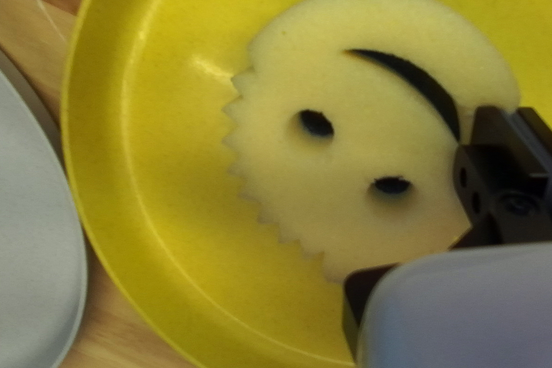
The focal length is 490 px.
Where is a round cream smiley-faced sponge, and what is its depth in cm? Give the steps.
Location: (363, 156)
Edge pixels: (280, 235), (457, 13)
Apparent size = sqrt((457 - 280)^2 + (235 - 13)^2) = 284 px
Actual size ≈ 10.1 cm
Distance = focal length * actual size / apparent size = 490 * 10.1 / 284 = 17.4 cm
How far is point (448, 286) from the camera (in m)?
0.073
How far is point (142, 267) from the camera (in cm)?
22.7
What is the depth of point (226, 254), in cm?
23.2
